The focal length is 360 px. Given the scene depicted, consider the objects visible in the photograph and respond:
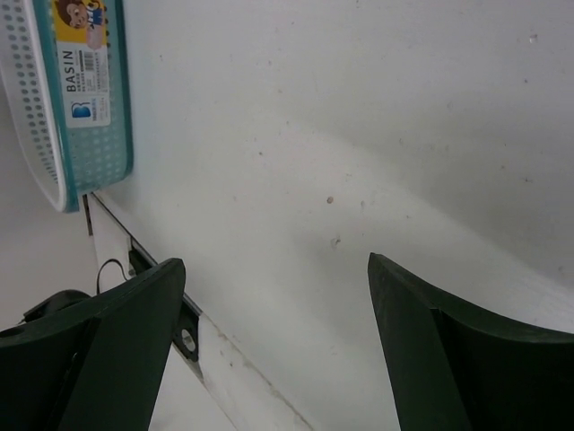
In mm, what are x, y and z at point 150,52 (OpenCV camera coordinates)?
(-136, -162, 345)

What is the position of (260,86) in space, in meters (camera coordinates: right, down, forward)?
(-0.019, -0.089, 0.239)

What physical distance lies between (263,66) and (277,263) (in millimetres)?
141

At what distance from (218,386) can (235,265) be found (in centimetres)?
18.9

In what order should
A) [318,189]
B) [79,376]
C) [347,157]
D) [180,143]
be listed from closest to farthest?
[79,376], [347,157], [318,189], [180,143]

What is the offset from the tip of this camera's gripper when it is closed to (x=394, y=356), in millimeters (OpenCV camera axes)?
(40, 26, -34)

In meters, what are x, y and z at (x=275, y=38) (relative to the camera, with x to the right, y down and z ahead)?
(-0.008, -0.111, 0.218)

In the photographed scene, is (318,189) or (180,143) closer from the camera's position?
(318,189)

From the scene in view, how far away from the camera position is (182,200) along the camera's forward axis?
1.214 feet

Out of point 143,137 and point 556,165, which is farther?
point 143,137

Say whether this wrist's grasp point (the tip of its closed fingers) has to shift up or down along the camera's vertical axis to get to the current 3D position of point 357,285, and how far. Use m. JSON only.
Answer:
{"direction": "down", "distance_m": 0.022}

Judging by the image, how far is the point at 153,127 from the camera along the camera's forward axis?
0.380 m

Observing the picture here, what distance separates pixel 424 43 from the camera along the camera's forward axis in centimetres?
15.4

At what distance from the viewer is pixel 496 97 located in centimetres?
13.8

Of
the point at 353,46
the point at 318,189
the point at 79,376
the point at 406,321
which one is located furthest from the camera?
the point at 318,189

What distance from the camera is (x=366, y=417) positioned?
0.792 ft

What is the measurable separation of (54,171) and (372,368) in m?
0.506

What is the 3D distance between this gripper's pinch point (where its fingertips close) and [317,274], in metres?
0.098

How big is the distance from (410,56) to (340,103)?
0.148 ft

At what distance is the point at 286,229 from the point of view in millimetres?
256

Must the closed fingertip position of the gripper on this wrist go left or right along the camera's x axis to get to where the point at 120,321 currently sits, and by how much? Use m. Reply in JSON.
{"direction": "left", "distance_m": 0.039}

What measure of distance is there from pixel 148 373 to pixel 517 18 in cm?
17.7

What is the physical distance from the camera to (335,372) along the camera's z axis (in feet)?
0.833

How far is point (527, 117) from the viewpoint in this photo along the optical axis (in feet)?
0.434

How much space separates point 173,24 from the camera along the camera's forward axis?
30.0cm

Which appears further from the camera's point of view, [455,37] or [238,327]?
[238,327]

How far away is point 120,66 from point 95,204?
1.072 ft
